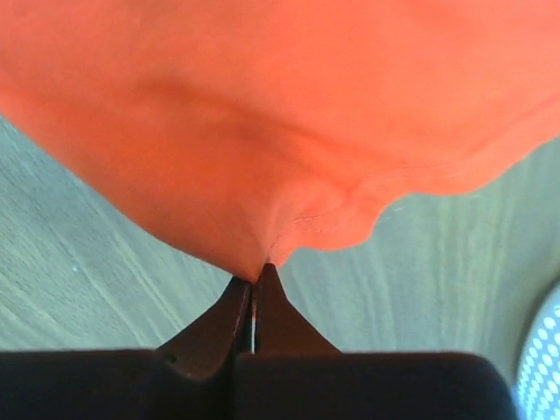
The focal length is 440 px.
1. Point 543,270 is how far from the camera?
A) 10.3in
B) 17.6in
A
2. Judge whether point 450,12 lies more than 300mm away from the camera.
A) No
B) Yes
A
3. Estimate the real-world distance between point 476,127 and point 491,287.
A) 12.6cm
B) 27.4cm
A
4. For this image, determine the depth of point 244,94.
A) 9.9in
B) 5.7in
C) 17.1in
B
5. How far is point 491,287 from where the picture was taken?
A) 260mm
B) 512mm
A
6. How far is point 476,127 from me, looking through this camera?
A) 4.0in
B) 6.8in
B
